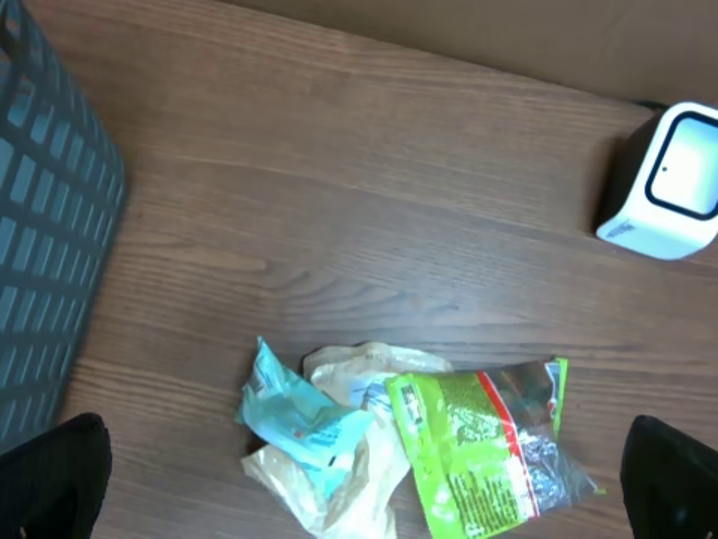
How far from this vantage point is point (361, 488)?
380 millimetres

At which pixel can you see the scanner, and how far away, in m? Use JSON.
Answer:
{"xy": [679, 177], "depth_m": 0.427}

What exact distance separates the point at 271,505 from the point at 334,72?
419 millimetres

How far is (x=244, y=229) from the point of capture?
0.465m

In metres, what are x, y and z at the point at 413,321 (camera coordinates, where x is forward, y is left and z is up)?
(0.463, -0.052, -0.049)

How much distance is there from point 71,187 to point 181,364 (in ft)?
0.592

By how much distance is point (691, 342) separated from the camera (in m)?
0.479

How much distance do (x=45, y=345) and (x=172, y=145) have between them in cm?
21.6

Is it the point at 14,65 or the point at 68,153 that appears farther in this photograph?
the point at 68,153

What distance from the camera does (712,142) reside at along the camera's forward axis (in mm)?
423

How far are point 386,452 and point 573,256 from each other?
0.267 meters

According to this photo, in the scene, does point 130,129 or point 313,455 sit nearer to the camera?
point 313,455

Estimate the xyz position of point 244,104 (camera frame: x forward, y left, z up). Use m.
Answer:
(0.485, 0.114, 0.165)

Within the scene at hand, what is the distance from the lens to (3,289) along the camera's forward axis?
0.941 feet

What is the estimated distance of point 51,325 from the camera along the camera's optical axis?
361 millimetres

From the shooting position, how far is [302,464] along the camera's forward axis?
37.9 centimetres

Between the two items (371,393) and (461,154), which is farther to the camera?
(461,154)

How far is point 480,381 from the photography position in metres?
0.414
